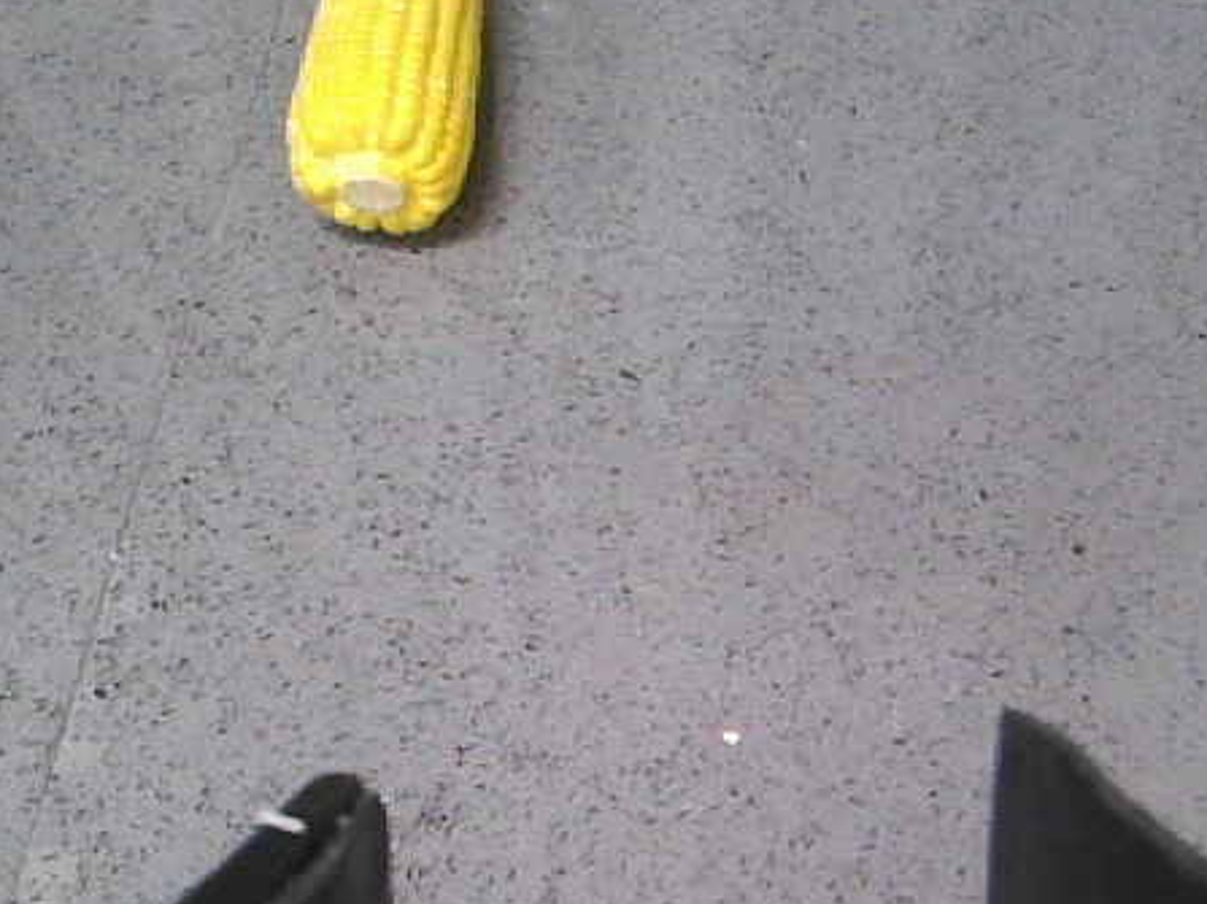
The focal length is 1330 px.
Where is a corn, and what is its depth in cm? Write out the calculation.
Position in the image: (384, 103)
Endpoints: (309, 48), (479, 61)
Size in the image = sqrt((479 - 309)^2 + (61 - 48)^2) = 170 px
True size: about 4.9 cm
Depth = focal length * true size / size in the image = 1330 * 4.9 / 170 = 38.3 cm
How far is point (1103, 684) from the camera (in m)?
0.311
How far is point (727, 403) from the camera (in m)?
0.360
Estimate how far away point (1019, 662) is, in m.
0.314
